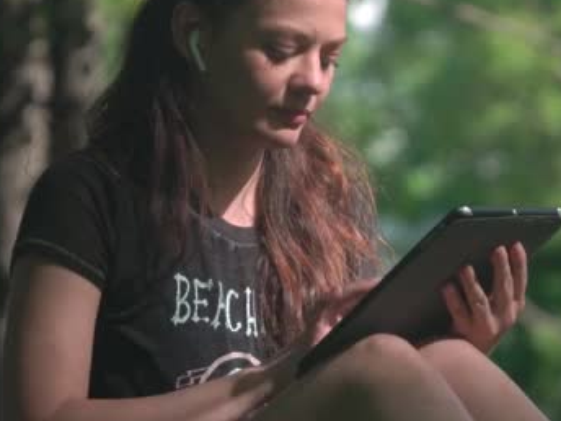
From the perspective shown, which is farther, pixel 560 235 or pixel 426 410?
pixel 560 235

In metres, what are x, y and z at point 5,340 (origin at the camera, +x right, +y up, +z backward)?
(-0.40, -0.19, -5.56)

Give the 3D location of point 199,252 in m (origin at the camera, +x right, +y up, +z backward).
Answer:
(-0.13, -0.07, -6.07)

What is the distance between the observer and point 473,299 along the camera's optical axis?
19.6ft

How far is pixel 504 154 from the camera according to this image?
51.2m

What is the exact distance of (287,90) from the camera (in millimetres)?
6055

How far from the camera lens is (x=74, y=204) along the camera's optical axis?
5.65 metres

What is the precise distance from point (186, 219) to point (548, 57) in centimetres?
4100

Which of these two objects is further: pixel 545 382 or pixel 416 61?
pixel 416 61

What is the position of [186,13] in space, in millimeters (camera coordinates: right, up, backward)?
(-152, 318, -6218)

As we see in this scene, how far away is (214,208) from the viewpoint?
6272 mm

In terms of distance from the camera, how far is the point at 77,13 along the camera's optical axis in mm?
13137

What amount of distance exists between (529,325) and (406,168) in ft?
20.4

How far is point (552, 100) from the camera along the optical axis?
48.8 m

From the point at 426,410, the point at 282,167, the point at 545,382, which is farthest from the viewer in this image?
the point at 545,382

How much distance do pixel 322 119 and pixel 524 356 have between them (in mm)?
43105

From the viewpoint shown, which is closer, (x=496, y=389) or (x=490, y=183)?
(x=496, y=389)

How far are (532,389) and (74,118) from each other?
35.7 m

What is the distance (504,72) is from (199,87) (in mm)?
43640

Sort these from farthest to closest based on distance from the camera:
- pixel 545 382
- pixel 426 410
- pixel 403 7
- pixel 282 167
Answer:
pixel 403 7, pixel 545 382, pixel 282 167, pixel 426 410

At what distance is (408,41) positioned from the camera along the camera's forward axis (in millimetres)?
57255

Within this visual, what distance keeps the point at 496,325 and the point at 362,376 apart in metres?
0.73

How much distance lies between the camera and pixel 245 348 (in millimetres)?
6072
